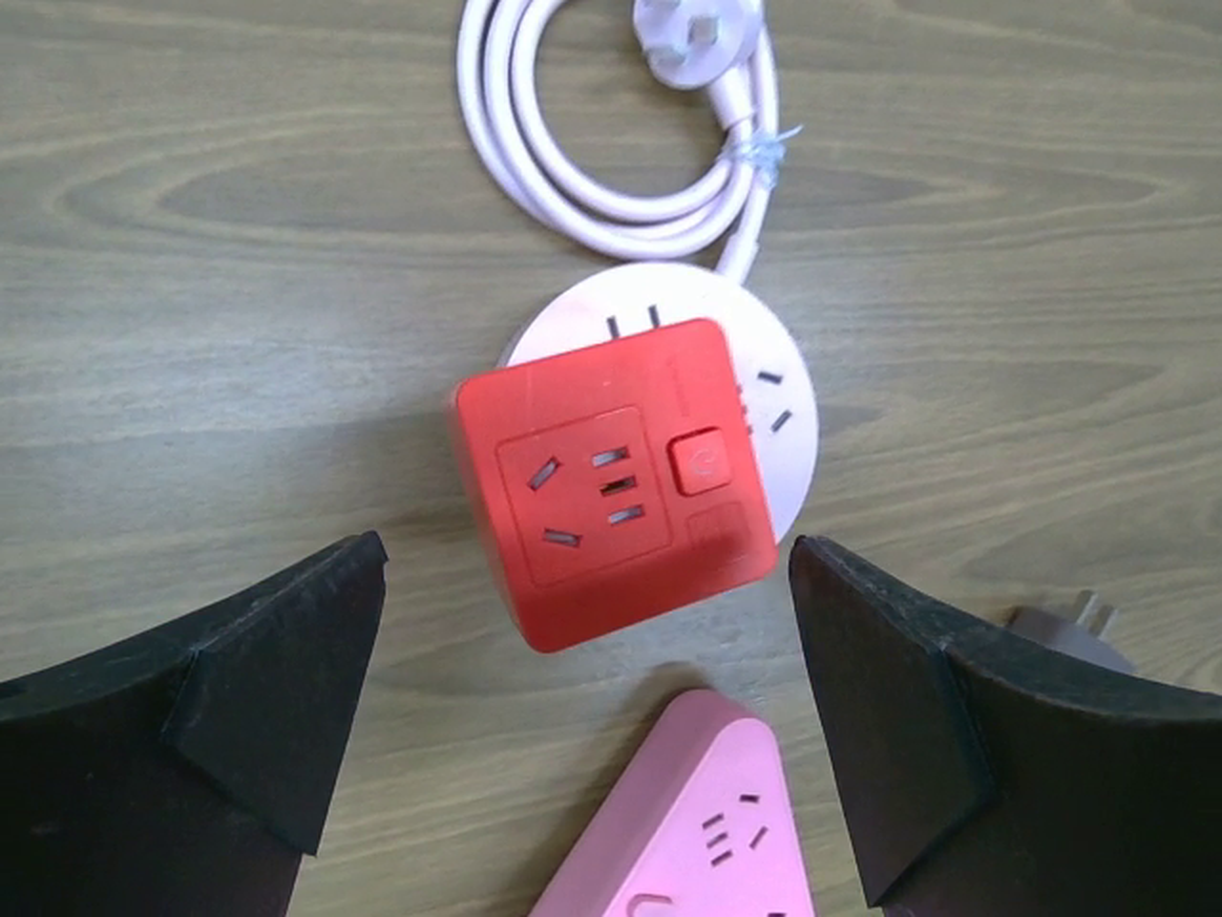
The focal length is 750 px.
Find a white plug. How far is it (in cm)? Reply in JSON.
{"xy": [694, 39], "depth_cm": 21.8}
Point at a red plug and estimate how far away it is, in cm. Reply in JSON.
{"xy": [608, 459], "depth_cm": 15.6}
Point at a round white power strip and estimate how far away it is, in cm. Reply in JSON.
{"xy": [652, 295], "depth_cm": 21.5}
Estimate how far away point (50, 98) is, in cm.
19.7
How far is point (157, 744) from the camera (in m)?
0.08
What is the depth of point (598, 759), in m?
0.25
